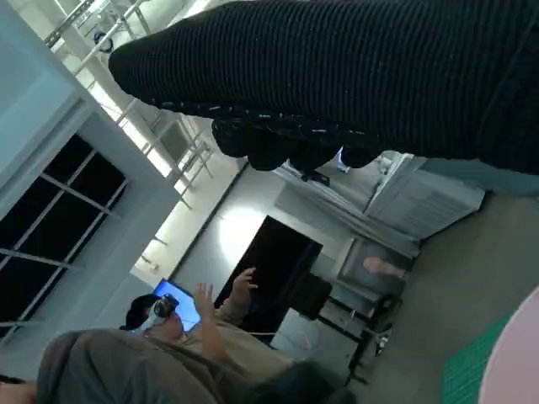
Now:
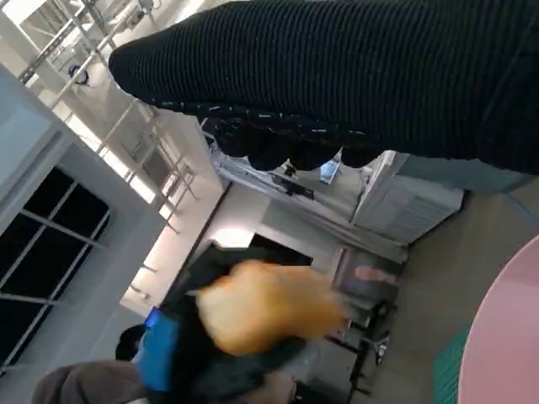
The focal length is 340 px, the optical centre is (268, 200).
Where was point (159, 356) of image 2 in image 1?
moved
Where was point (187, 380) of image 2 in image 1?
moved
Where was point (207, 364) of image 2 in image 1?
moved
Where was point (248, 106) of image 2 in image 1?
on the gripper
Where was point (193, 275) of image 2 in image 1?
moved
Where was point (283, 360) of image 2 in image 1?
moved
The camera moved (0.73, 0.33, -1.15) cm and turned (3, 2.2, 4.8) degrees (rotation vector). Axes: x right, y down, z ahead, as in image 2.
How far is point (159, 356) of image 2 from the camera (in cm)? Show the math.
In image 1: it moved, so can't triangulate
Depth by eye ~ 17.5 cm
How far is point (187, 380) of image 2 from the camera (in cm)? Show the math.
In image 1: it moved, so can't triangulate
Depth by eye ~ 17.4 cm
